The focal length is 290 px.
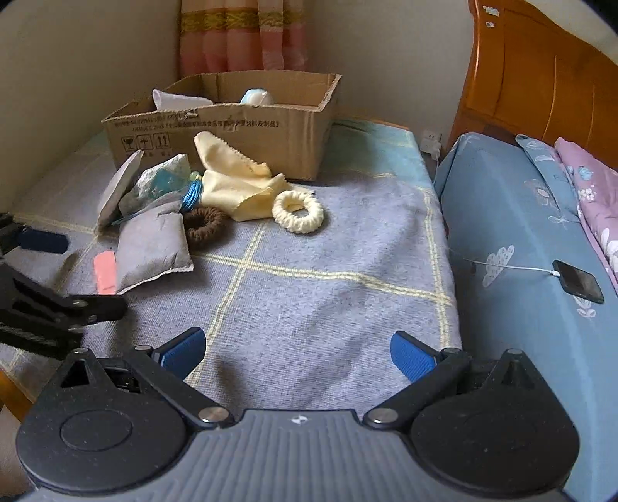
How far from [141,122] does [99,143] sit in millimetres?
230

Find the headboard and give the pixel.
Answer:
(541, 77)

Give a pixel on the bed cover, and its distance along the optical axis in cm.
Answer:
[328,293], 19.0 cm

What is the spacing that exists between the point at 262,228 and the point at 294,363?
122mm

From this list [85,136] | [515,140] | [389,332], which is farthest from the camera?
[515,140]

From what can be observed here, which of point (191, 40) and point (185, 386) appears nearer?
point (185, 386)

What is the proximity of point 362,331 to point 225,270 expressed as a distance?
10.6 centimetres

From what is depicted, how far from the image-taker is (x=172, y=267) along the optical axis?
0.18m

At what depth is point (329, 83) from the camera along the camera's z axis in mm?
402

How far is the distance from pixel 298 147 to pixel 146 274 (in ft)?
0.56

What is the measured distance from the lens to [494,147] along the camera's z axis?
29.11 inches

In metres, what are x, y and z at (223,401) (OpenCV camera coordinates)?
(-0.042, 0.074, 0.140)

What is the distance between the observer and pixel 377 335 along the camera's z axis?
0.567ft

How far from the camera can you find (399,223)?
241mm

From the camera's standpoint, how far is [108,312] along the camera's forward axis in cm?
15.7

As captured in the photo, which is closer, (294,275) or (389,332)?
(389,332)

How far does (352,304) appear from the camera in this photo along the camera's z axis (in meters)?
0.19

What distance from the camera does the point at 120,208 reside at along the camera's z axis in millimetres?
223

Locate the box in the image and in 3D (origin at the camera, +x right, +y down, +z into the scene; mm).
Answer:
(231, 131), at (-66, -128, 246)

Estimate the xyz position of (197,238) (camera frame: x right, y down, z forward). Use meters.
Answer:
(-0.081, -0.022, 0.213)
